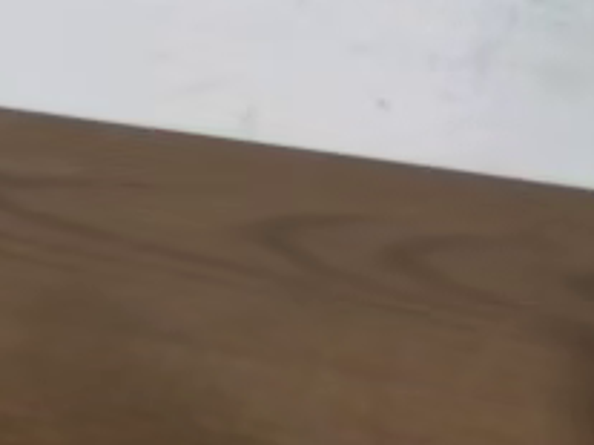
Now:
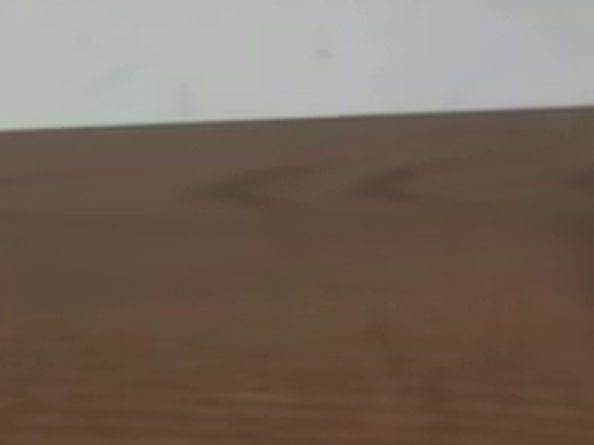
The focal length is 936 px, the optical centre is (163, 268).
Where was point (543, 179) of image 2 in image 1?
[553, 274]
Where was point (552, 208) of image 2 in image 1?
[552, 310]
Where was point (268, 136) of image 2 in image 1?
[317, 172]
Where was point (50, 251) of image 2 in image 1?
[108, 274]
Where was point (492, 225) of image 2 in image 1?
[496, 319]
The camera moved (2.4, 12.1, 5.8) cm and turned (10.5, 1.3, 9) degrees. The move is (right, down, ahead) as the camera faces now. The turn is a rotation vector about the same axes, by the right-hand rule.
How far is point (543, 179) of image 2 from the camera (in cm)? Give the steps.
Match in image 1: (553, 274)
Lens distortion: small
Corrected for the turn = (553, 274) rotated by (-10.5, -1.3, -9) degrees = (542, 386)
Disparity in y = 386 - 179 = 207 px
Pixels from centre = 386 - 268 = 118 px
Depth = (focal length × move down - pixels from centre × move ahead) / disparity = (936 × 12.1 - 118 × 5.8) / 207 = (11325.6 - 684.4) / 207 = 10641.2 / 207 = 51.4 cm
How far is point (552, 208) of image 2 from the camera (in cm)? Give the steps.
Match in image 1: (552, 310)
Lens distortion: small
Corrected for the turn = (552, 310) rotated by (-10.5, -1.3, -9) degrees = (550, 422)
Disparity in y = 422 - 208 = 214 px
Pixels from centre = 422 - 268 = 154 px
Depth = (focal length × move down - pixels from centre × move ahead) / disparity = (936 × 12.1 - 154 × 5.8) / 214 = (11325.6 - 893.2) / 214 = 10432.4 / 214 = 48.7 cm
